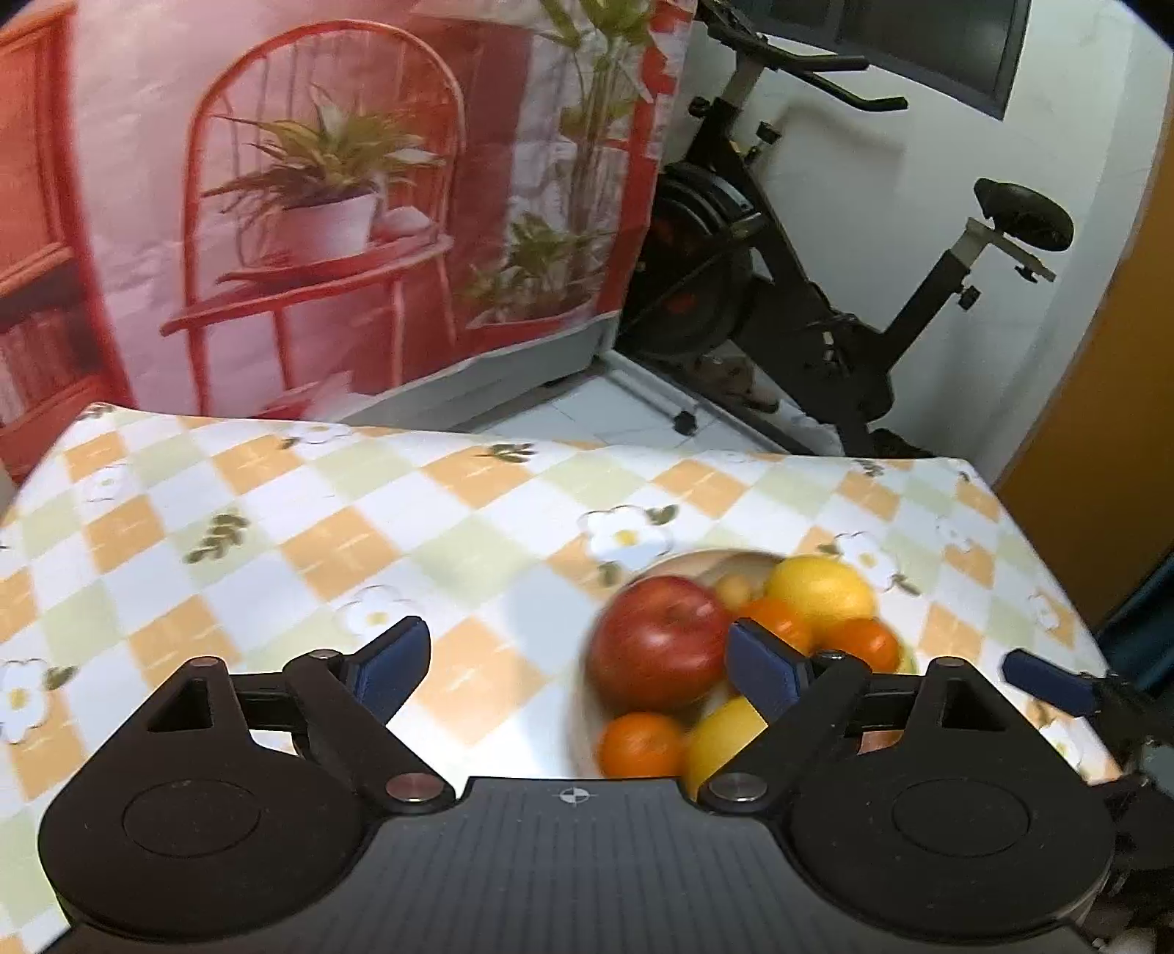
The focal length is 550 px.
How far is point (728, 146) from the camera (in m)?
0.96
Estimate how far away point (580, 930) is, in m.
0.04
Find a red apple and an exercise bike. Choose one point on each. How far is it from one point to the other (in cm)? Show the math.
Red apple: pixel (658, 643), depth ~ 21.4 cm
Exercise bike: pixel (698, 296), depth ~ 119.4 cm
Difference in the image plane ~ 58.7 cm
Depth difference = 119.4 - 21.4 = 98.0 cm
Total distance = sqrt(difference in the image plane**2 + depth difference**2) = sqrt(58.7**2 + 98.0**2) = 114.2 cm
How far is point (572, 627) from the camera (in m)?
0.28
